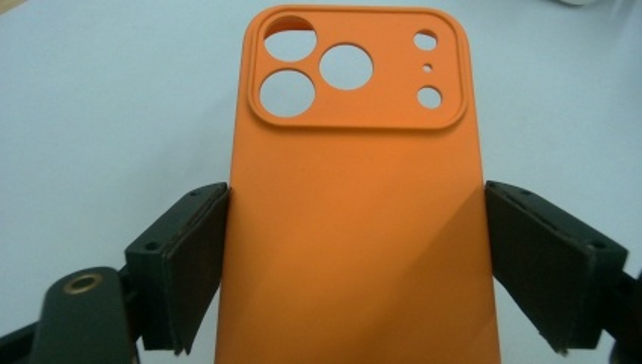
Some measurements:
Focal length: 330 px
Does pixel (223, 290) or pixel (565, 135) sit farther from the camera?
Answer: Pixel (565, 135)
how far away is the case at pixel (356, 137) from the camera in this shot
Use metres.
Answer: 0.089m
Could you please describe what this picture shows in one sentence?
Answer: An orange phone case with camera cutouts is positioned between two dark gripper fingers above a pale surface.
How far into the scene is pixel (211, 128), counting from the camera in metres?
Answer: 0.214m
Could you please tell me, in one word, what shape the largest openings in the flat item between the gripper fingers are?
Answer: Round
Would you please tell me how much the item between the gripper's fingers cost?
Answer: I can't tell its price from the photo.
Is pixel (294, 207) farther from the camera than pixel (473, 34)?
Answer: No
